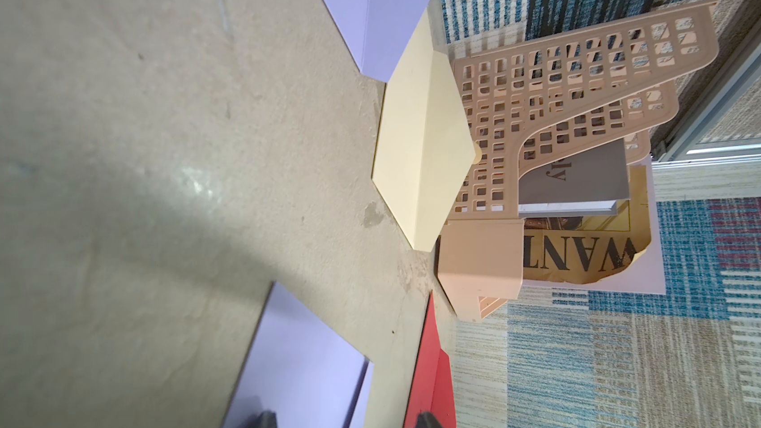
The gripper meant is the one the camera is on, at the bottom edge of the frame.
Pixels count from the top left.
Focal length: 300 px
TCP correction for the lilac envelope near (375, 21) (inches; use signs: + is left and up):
-0.6, +4.7
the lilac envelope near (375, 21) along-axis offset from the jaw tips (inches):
5.2
